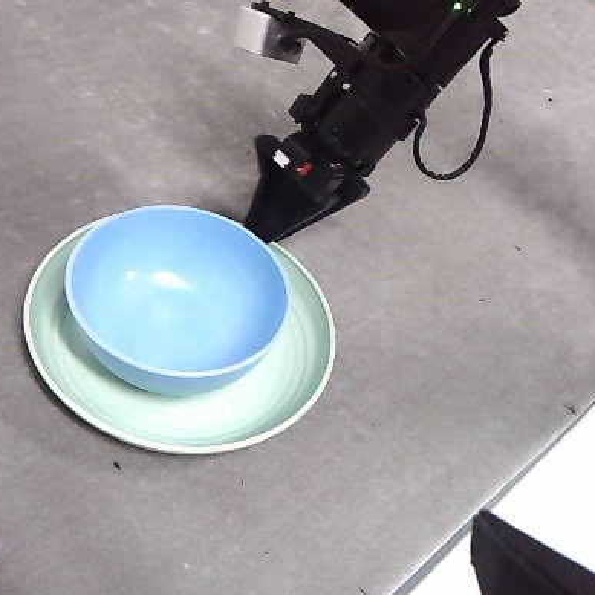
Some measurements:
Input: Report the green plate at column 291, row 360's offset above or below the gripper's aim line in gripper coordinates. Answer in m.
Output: 0.086 meters down
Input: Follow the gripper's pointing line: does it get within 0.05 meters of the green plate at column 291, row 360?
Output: No
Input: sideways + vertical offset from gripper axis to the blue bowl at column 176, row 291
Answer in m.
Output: 0.040 meters left, 0.047 meters down
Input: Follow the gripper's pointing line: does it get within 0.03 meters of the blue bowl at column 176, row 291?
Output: No
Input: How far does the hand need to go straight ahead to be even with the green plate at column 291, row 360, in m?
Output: 0.329 meters
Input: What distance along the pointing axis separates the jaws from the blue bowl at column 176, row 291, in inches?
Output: 14.2 inches
